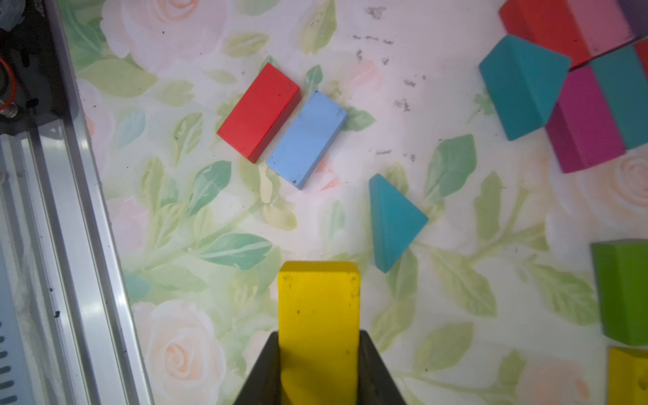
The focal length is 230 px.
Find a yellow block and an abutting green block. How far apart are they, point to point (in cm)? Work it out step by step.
Yellow block: pixel (318, 286), depth ~ 8.0 cm
Abutting green block: pixel (525, 71), depth ~ 13.6 cm
Difference across the image ~ 16.2 cm
Depth difference = 13.6 - 8.0 = 5.6 cm
Distance = sqrt(difference across the image**2 + depth difference**2) = sqrt(16.2**2 + 5.6**2) = 17.1 cm
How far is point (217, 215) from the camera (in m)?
0.172
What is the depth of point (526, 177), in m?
0.160
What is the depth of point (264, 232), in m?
0.170
